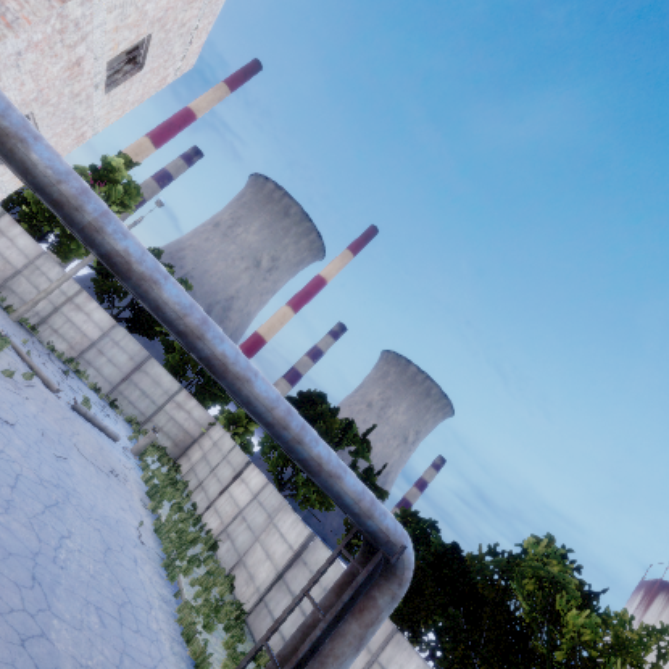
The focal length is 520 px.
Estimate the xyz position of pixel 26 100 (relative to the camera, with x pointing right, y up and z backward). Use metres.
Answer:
(-6.63, 5.08, -11.02)

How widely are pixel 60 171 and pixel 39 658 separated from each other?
7482 millimetres

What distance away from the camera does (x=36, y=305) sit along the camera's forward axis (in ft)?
95.7

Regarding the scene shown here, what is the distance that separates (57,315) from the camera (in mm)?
31139

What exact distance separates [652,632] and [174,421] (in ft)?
91.0

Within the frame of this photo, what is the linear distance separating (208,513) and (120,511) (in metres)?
9.80

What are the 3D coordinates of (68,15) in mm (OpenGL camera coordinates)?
(-4657, 5621, -8837)

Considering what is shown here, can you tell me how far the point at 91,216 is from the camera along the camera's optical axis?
7001mm

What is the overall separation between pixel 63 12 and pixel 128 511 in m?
15.3

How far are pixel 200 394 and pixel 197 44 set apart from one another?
2644cm

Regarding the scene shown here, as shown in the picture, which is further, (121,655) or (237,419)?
(237,419)

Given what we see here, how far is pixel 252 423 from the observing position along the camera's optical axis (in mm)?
36763

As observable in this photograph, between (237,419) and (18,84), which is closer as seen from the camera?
(18,84)

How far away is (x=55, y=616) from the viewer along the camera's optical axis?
9.82m

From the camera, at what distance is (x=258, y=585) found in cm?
2009

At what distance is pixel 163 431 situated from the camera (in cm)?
3448

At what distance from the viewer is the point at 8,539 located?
34.8ft

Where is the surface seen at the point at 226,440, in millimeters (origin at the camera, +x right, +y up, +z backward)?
(-6509, -6333, -31978)

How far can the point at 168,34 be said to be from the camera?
44.7 ft

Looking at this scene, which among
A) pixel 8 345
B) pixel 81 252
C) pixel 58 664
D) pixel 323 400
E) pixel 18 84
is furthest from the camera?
pixel 81 252

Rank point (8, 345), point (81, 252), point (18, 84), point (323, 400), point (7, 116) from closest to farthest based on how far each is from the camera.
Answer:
point (7, 116), point (18, 84), point (8, 345), point (323, 400), point (81, 252)

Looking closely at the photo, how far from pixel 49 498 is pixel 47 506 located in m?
0.52

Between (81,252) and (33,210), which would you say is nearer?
(33,210)
